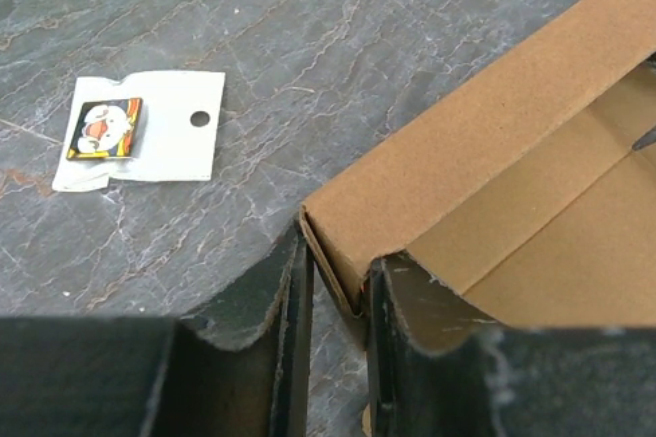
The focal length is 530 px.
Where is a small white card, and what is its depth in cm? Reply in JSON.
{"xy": [171, 141], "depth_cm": 20.5}
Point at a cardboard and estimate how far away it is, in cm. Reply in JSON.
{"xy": [517, 191], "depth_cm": 19.5}
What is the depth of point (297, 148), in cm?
21.1
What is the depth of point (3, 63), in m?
0.23
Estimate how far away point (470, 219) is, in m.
0.19
